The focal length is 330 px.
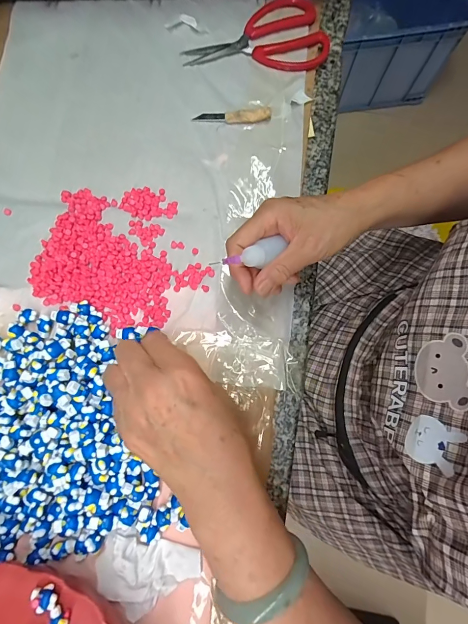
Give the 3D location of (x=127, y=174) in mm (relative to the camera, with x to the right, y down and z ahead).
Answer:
(-114, -148, 355)

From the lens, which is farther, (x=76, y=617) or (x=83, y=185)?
(x=83, y=185)

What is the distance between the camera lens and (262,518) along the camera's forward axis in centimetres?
21.5

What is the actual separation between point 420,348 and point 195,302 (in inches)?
7.81

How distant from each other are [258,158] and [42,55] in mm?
292

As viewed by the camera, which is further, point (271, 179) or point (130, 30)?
point (130, 30)

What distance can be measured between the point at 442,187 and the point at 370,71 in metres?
1.095

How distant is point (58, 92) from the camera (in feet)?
1.239

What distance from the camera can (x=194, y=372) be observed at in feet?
0.779

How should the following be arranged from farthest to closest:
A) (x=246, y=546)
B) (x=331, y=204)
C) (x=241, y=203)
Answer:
(x=241, y=203), (x=331, y=204), (x=246, y=546)

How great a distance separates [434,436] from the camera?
0.233 m

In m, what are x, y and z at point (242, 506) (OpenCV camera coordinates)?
(0.005, 0.123, 0.213)

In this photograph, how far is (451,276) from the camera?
0.819 feet

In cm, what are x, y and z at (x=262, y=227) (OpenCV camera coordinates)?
(2.3, -6.8, 26.7)

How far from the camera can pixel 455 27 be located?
98.6cm

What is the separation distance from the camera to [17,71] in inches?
15.24

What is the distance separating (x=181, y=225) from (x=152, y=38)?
0.810 feet

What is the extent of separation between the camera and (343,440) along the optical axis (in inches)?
14.24

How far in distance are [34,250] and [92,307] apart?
0.095 metres

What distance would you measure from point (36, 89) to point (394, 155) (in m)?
1.618

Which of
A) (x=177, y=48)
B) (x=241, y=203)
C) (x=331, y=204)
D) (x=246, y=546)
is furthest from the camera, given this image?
(x=177, y=48)

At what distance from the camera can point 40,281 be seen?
33.2 centimetres
